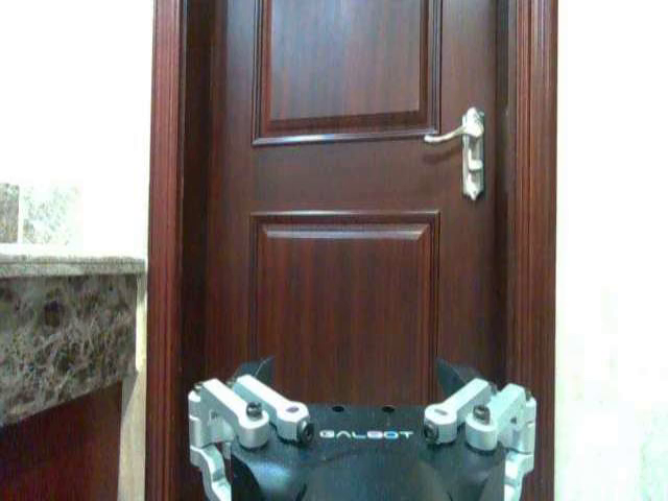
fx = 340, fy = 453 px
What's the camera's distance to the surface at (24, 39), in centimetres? 87 cm
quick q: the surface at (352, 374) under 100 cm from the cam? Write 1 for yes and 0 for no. 1
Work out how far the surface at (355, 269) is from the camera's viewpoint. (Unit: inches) 31 in
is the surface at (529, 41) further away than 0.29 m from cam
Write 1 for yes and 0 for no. 1
